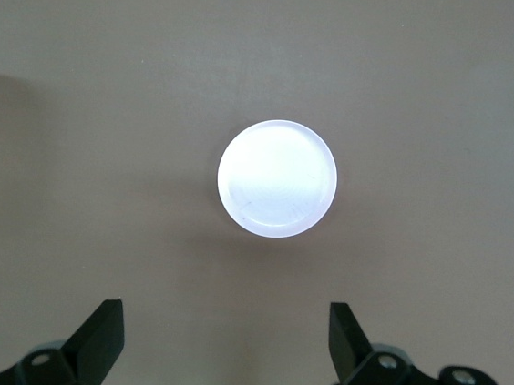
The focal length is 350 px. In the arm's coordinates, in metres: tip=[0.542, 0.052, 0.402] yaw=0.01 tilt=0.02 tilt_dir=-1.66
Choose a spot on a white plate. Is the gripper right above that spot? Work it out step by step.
White plate: pixel (278, 176)
Where the gripper would land: (244, 187)
Offset right in the image ~ 0.054 m
Offset up in the image ~ 0.017 m
Image right, in the arm's axes = (cos(yaw), sin(yaw)) = (cos(0.01), sin(0.01)) = (1.000, 0.010)
Image up, in the arm's axes = (-sin(yaw), cos(yaw)) = (-0.010, 1.000)
Move = offset right * image right + offset up * image up = 0.054 * (1.000, 0.010) + 0.017 * (-0.010, 1.000) = (0.054, 0.018) m
Target = tip + move = (0.542, 0.052) + (0.054, 0.018) = (0.596, 0.070) m
Length of the move = sqrt(0.054**2 + 0.018**2) = 0.057 m
Lined up (within 0.02 m)? 0.057 >= 0.02, so no
